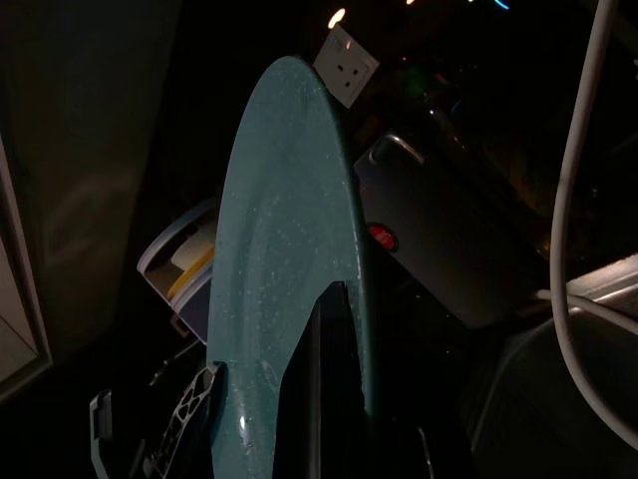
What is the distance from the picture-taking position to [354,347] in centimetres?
7.7

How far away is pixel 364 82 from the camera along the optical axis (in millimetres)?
530

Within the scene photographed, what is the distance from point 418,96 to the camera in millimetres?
453

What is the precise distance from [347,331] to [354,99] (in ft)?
1.683

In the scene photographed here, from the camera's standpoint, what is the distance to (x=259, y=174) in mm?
192

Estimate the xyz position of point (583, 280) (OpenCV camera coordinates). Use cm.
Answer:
(26.5, 4.7, 40.4)

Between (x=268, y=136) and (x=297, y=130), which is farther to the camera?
(x=268, y=136)

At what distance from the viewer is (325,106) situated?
0.101 metres

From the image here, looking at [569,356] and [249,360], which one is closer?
[249,360]

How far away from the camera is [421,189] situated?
0.423 m

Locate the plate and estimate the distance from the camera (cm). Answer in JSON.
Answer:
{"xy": [288, 260], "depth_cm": 16.7}

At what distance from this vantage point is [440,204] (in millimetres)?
426

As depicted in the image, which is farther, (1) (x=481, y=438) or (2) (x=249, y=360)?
(1) (x=481, y=438)

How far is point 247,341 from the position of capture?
0.203m

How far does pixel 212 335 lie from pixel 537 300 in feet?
1.168

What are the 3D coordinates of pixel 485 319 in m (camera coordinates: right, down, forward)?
(0.186, 0.096, 0.452)

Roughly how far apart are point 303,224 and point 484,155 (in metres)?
0.333

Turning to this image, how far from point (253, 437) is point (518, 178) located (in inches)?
14.45
